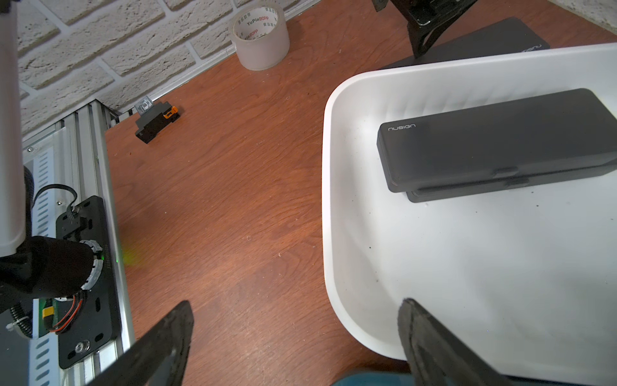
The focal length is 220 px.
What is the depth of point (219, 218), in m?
0.29
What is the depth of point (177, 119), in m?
0.37
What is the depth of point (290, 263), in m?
0.26
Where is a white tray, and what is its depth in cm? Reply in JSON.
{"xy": [504, 260], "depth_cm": 21.0}
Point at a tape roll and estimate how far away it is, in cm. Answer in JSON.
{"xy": [258, 27], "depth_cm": 39.8}
